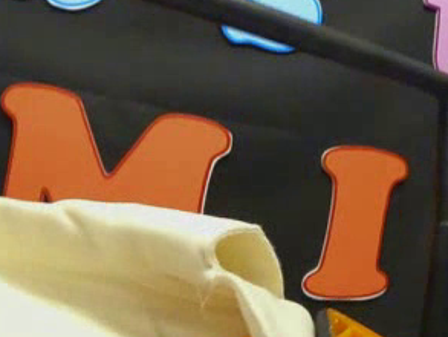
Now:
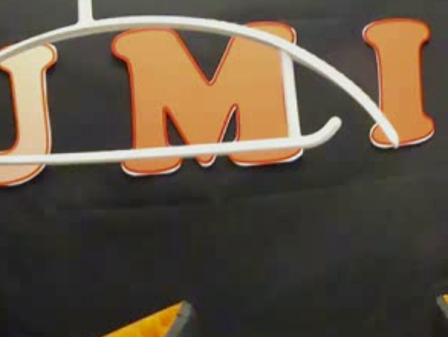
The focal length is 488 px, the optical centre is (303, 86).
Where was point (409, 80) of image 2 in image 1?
[367, 224]
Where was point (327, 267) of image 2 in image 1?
out of view
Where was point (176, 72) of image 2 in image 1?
[70, 150]
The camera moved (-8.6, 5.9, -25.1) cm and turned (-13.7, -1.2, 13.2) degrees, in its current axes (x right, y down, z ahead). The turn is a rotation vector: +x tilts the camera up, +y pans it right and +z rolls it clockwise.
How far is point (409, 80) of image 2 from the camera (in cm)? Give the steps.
Same point in image 1: (367, 224)
Lens distortion: too large to triangulate
Depth by eye: about 113.4 cm
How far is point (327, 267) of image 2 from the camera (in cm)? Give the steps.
Same point in image 1: out of view, so can't triangulate
Depth by eye: about 97.2 cm
